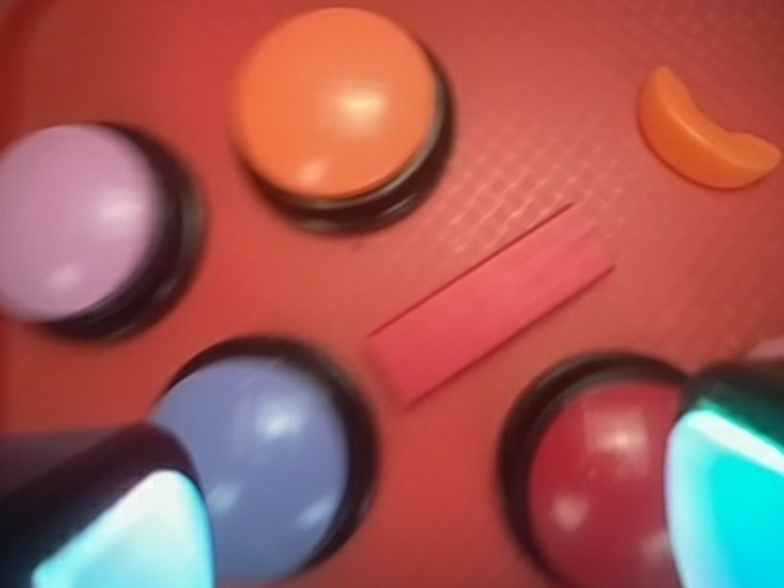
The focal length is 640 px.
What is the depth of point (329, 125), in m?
0.222
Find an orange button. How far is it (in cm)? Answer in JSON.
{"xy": [337, 106], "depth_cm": 22.3}
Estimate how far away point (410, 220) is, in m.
0.252
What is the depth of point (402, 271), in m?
0.249
